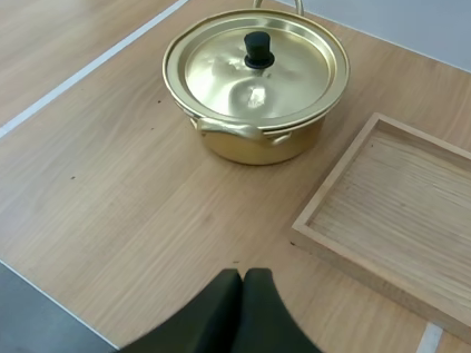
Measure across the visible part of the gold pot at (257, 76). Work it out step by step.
True span: about 16.6 cm
Edges: (218, 15), (309, 147)
Span in the image = sqrt((309 - 218)^2 + (147 - 15)^2) = 160 px
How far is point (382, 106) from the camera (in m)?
0.47
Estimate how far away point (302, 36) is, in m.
0.43
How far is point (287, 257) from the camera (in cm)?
36.0
